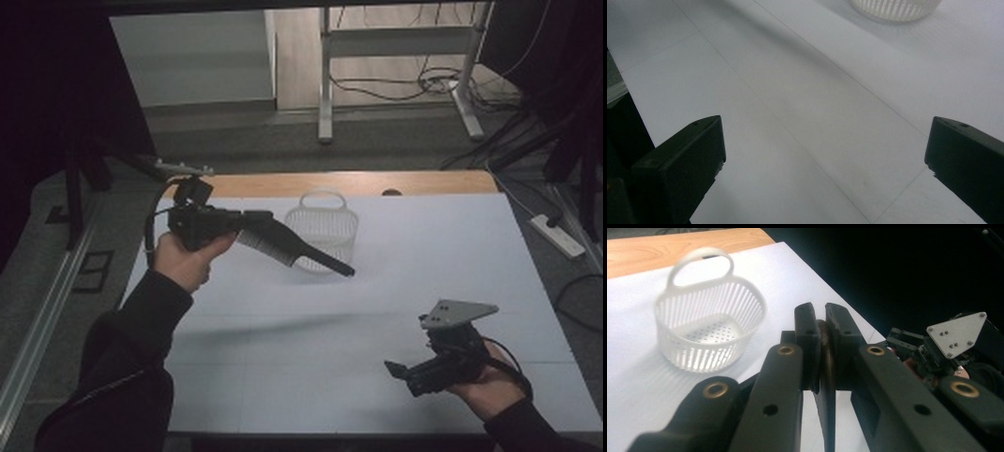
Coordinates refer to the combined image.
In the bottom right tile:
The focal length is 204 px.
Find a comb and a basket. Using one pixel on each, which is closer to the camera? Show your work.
Comb: at (824, 382), depth ≈ 9.2 cm
Basket: at (707, 328), depth ≈ 32.8 cm
Depths: 9.2 < 32.8
Closer to the camera: comb
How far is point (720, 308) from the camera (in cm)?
33.6
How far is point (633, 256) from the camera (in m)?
0.36
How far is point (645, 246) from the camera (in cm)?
38.3
